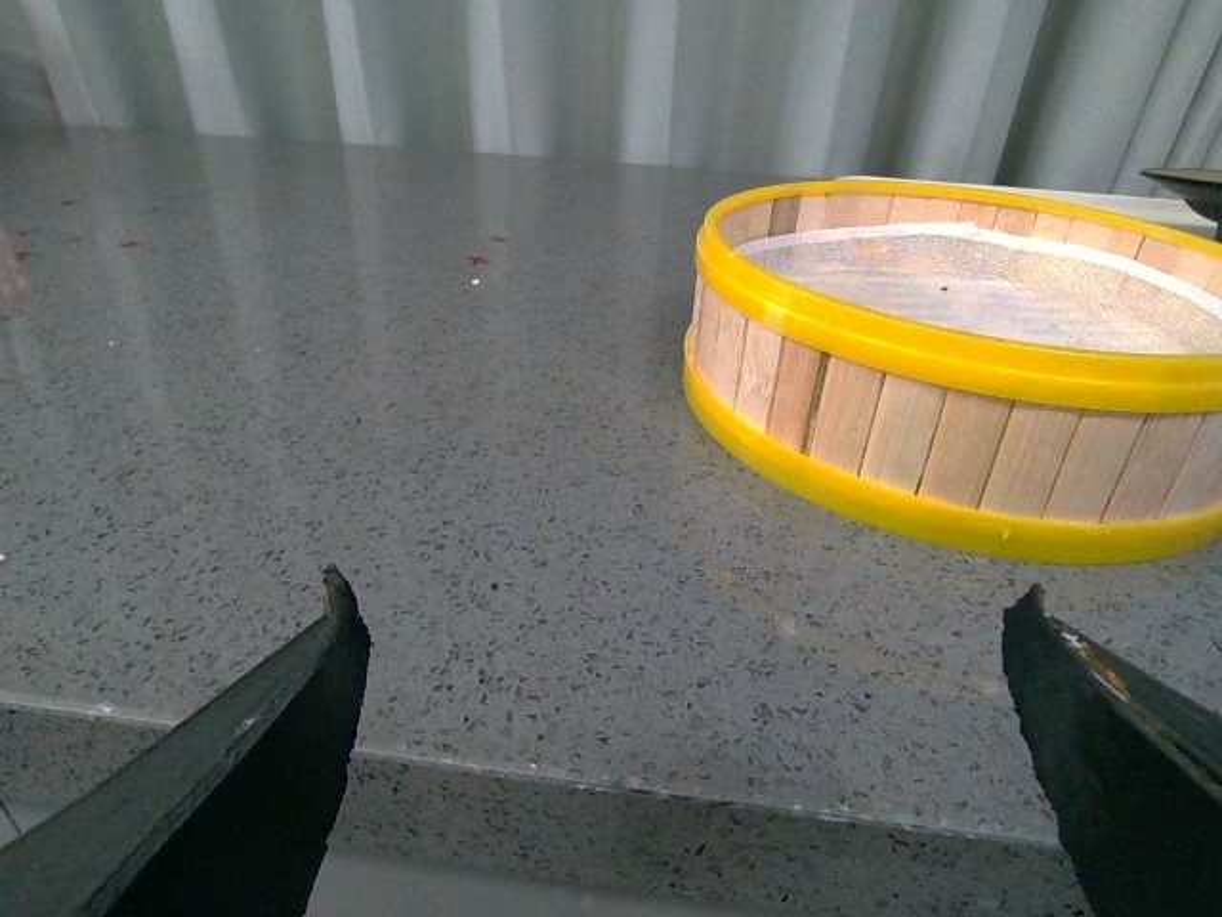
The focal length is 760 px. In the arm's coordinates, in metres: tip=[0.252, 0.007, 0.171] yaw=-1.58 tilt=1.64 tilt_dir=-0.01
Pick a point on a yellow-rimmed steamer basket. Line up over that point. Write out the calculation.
Yellow-rimmed steamer basket: at (969, 440)
Going straight down, the gripper lands: below the picture
Offset right in the picture ≈ 0.095 m
Offset up in the picture ≈ 0.118 m
Picture right, in the arm's axes = (cos(yaw), sin(yaw)) = (cos(-1.58), sin(-1.58)) = (-0.009, -1.000)
Picture up, in the arm's axes = (-sin(yaw), cos(yaw)) = (1.000, -0.009)
Move = offset right * picture right + offset up * picture up = 0.095 * (-0.009, -1.000) + 0.118 * (1.000, -0.009) = (0.117, -0.096) m
New position = tip + move = (0.252, 0.007) + (0.117, -0.096) = (0.369, -0.089) m
Length of the move = sqrt(0.117^2 + (-0.096)^2) = 0.151 m
Lined up already (within 0.02 m)? 0.151 >= 0.02, so no
